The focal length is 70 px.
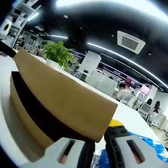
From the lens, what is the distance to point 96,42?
3409 millimetres

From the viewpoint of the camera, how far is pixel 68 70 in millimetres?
5164

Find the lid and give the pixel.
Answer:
(60,101)

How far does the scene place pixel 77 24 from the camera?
8.073 feet

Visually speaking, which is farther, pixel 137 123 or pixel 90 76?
pixel 90 76

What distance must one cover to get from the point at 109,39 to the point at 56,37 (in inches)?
161.62

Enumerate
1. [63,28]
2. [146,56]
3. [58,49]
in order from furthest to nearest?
[63,28]
[146,56]
[58,49]

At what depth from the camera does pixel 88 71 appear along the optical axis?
5.375 meters

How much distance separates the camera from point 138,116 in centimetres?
59.1

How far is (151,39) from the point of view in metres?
1.145

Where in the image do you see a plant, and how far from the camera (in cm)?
(59, 54), 62.7 cm

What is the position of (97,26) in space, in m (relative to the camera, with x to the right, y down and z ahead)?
(0.379, -2.143, 2.108)

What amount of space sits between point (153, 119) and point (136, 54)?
2.688 meters

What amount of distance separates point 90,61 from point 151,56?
4.134 metres

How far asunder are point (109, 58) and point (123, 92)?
3317 mm

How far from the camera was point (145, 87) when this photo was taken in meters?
2.482

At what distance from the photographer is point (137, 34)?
1.384 metres

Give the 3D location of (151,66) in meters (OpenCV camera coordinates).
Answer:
(3.110, -0.854, 2.315)

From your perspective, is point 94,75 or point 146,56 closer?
point 94,75

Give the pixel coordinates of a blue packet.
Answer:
[158, 148]
